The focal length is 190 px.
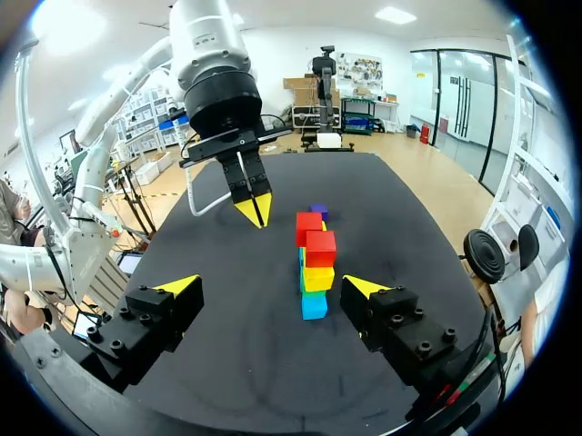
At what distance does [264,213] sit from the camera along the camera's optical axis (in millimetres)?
215

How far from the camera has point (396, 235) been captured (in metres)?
0.340

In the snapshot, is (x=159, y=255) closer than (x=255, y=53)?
Yes

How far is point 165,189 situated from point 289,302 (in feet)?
8.556

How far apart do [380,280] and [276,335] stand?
0.599 ft

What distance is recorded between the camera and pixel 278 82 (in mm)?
3460

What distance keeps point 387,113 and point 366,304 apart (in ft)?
16.576

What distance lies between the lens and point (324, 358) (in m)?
0.185

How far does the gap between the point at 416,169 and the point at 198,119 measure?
2.950 meters

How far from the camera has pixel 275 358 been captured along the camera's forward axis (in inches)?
7.52

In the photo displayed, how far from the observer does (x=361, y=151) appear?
275.7 centimetres

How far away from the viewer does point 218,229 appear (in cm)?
40.0

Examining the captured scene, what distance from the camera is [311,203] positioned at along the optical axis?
450 mm

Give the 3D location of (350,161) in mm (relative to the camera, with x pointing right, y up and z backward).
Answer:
(250, 178, -628)

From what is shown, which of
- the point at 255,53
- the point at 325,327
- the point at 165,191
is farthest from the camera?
the point at 255,53

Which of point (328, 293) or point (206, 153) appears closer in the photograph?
point (206, 153)

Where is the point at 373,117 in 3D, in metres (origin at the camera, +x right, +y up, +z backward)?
(2.078, 2.084, -3.521)
